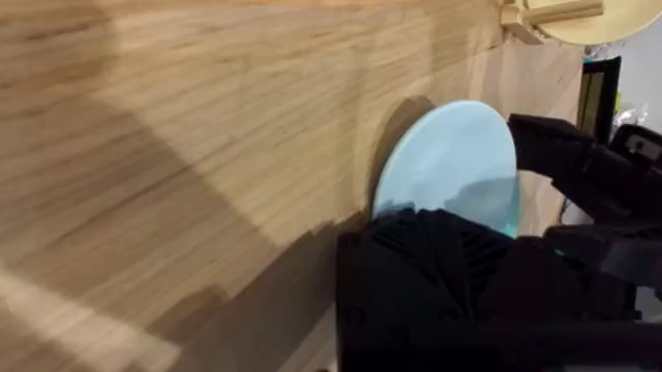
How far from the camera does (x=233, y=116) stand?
119 millimetres

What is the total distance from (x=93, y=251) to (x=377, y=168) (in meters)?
0.123

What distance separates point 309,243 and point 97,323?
0.268ft

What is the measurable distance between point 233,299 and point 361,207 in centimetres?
8.0

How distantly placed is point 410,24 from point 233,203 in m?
0.143

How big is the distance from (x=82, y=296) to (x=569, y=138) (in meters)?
0.317

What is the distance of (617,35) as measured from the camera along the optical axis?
12.55 inches

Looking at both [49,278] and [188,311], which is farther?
[188,311]

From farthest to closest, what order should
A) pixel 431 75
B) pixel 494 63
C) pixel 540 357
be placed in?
1. pixel 494 63
2. pixel 431 75
3. pixel 540 357

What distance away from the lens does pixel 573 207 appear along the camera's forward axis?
232.7cm

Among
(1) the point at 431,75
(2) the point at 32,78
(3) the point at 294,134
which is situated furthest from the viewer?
(1) the point at 431,75

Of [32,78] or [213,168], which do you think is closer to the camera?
[32,78]

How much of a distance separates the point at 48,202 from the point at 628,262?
0.813 ft

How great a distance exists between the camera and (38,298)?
0.084 m

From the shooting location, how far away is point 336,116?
0.530ft

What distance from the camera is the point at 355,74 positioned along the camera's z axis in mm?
168

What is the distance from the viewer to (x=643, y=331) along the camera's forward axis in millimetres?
105

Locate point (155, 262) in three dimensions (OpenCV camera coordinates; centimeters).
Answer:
(-4.8, 2.0, 10.5)

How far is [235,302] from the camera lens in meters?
0.130

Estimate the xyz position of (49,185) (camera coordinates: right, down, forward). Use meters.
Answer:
(-0.061, -0.001, 0.083)

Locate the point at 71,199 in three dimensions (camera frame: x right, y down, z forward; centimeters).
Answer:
(-5.9, 0.2, 8.6)

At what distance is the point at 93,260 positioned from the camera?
0.092m

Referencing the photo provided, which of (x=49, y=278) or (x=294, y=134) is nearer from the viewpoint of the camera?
(x=49, y=278)
